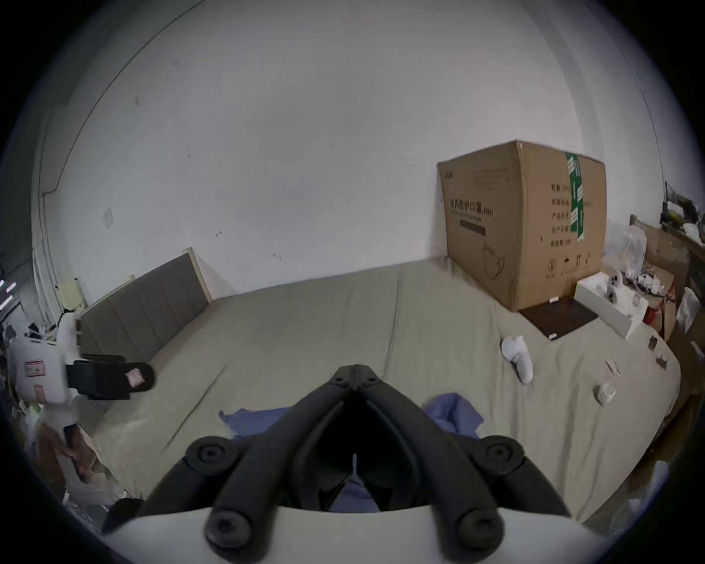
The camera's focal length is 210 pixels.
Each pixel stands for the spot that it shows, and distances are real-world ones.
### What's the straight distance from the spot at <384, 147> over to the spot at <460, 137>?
41.6cm.

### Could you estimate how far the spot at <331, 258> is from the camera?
110.5cm.

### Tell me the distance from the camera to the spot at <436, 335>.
52.4cm.

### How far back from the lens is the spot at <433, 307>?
65.0cm.

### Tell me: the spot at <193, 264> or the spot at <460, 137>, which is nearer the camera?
The spot at <460, 137>.

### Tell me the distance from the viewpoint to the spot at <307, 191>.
96.6cm.

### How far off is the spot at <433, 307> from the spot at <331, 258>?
62.8cm.

